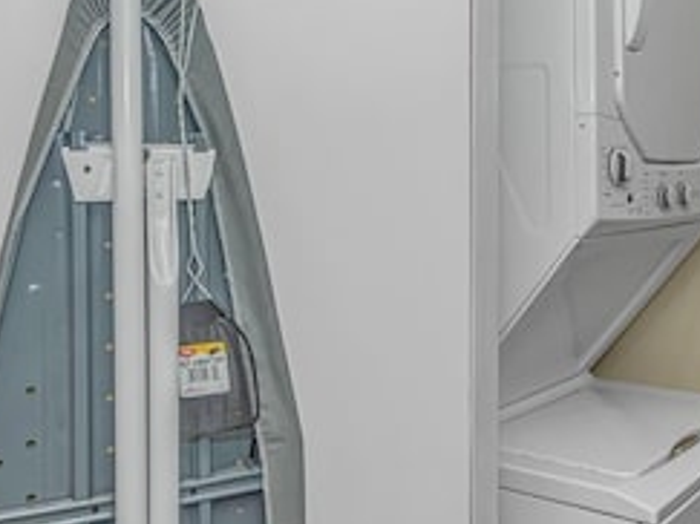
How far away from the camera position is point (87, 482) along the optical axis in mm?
1101

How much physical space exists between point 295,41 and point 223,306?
354 mm

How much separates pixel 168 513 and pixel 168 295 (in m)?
0.24

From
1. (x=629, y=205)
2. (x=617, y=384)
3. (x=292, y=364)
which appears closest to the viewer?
(x=292, y=364)

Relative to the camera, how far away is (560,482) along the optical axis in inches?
69.1

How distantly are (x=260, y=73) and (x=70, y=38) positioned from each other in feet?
0.80

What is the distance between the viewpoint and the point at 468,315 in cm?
142

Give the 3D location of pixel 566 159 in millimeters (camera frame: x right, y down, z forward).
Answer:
(410, -195, 1740)

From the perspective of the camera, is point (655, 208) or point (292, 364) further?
point (655, 208)

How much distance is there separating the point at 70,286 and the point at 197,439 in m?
0.24

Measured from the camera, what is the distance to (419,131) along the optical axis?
4.40ft

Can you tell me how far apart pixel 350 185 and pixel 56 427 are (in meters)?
0.47

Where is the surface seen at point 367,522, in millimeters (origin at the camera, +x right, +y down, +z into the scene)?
(28, 357, 1337)

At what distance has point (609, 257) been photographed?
2032mm

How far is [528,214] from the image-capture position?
5.87ft

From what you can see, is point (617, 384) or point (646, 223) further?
point (617, 384)

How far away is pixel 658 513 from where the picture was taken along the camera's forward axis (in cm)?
163

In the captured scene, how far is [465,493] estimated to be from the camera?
1.44 metres

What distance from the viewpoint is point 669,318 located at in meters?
2.57

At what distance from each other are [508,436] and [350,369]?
2.60 ft

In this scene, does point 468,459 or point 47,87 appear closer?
point 47,87

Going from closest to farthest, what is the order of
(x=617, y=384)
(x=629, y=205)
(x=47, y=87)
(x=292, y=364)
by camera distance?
(x=47, y=87), (x=292, y=364), (x=629, y=205), (x=617, y=384)

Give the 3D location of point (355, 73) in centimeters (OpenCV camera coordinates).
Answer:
(1, -26, 127)
